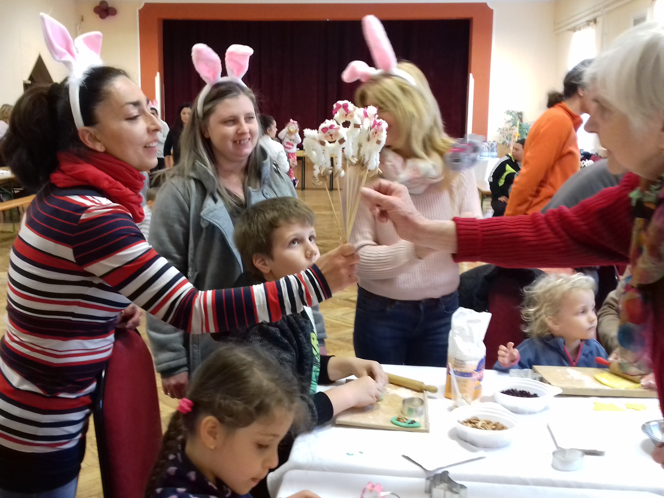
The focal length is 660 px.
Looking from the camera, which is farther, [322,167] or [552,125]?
[552,125]

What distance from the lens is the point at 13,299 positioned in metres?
1.30

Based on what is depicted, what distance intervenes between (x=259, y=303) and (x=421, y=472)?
1.54 ft

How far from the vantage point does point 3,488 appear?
1327mm

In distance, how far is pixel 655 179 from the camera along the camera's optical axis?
1116 millimetres

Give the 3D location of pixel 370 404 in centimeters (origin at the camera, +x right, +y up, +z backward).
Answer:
(9, -38, -161)

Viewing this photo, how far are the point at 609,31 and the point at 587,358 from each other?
27.3 ft

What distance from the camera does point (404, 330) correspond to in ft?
6.86

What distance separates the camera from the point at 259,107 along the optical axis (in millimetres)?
2250

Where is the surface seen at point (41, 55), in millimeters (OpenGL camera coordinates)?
(-4891, 3258, -11062)

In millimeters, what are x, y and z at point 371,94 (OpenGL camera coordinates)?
(112, 444, -1909)

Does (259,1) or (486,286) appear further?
(259,1)

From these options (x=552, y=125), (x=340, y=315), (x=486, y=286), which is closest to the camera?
(x=486, y=286)

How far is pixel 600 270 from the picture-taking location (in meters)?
2.66

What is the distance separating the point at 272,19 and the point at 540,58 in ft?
15.5

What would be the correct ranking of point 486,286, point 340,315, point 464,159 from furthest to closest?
point 340,315, point 486,286, point 464,159

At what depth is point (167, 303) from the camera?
1238 mm

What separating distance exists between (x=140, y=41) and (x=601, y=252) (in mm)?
11588

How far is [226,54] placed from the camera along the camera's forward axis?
81.2 inches

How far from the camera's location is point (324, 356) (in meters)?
1.85

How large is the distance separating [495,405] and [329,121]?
0.77m

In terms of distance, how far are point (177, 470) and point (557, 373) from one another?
1162mm

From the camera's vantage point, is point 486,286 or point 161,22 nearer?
point 486,286
